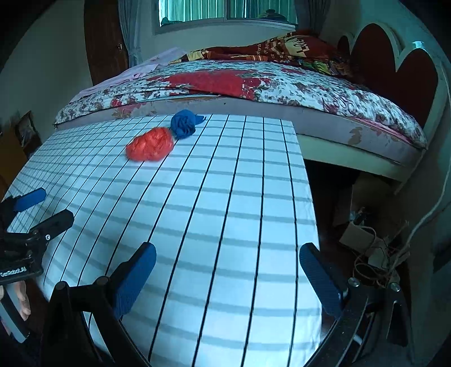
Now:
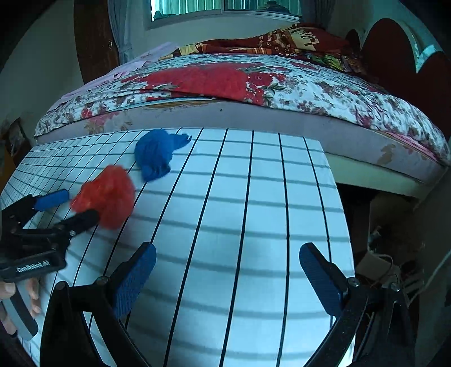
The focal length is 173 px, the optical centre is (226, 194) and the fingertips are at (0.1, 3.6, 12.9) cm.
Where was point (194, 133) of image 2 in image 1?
[205, 117]
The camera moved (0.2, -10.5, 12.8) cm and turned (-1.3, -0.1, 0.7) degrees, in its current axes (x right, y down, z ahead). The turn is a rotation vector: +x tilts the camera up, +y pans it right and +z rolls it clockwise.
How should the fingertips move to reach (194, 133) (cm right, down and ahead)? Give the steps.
Match in image 1: (205, 117)
Lens distortion: too large to triangulate
Estimated depth ≈ 28.6 cm
Right of the camera ≈ -5.7 cm
Down from the camera ≈ -10.6 cm
Offset = (right, down, depth) − fingertips = (-5.7, -10.6, 28.6) − (0.1, 3.6, 12.9) = (-5.8, -14.2, 15.7) cm
Between the fingers? no
